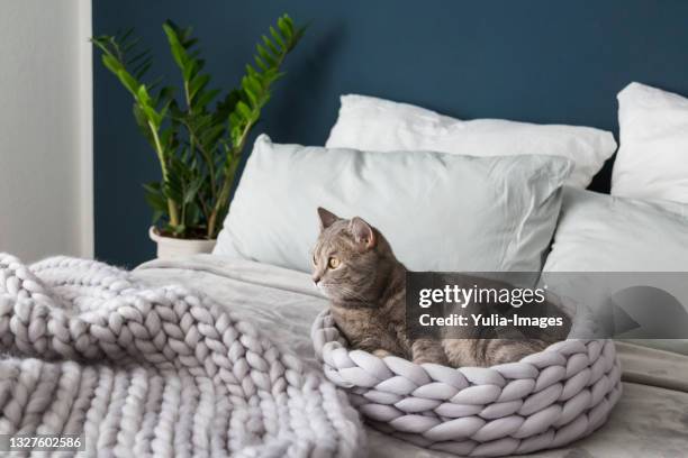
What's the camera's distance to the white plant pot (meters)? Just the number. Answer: 2.99
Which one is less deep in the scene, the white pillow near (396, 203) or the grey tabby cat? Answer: grey tabby cat
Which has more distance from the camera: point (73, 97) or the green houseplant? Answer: point (73, 97)
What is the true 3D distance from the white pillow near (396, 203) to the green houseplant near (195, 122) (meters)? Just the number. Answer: 0.83
